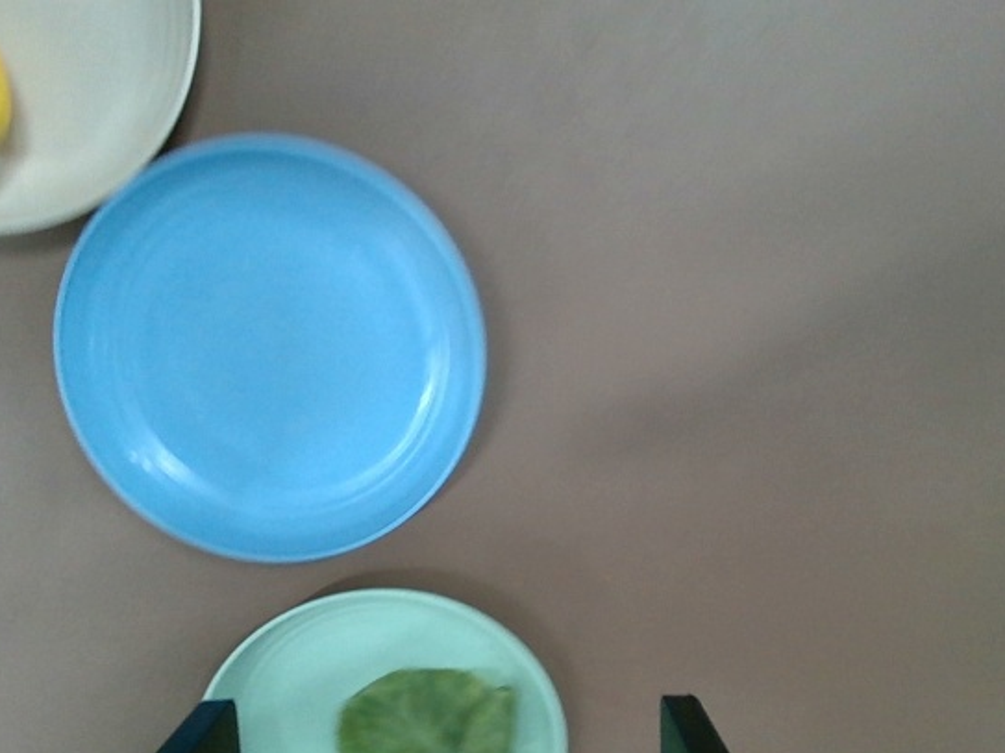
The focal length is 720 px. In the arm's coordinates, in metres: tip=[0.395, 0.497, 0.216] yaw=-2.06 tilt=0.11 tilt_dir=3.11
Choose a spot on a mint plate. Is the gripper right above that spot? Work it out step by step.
Mint plate: pixel (272, 685)
Going straight down, the gripper lands at: (454, 475)
Gap right in the image ≈ -0.100 m
Gap up in the image ≈ -0.114 m
Image right, in the arm's axes = (cos(yaw), sin(yaw)) = (cos(-2.06), sin(-2.06)) = (-0.470, -0.883)
Image up, in the arm's axes = (-sin(yaw), cos(yaw)) = (0.883, -0.470)
Move = gap right × image right + gap up × image up = -0.100 × (-0.470, -0.883) + (-0.114) × (0.883, -0.470) = (-0.054, 0.142) m
New position = tip + move = (0.395, 0.497) + (-0.054, 0.142) = (0.341, 0.639) m
Length of the move = √((-0.054)² + 0.142²) = 0.152 m
Lined up (within 0.02 m)? 0.152 ≥ 0.02, so no
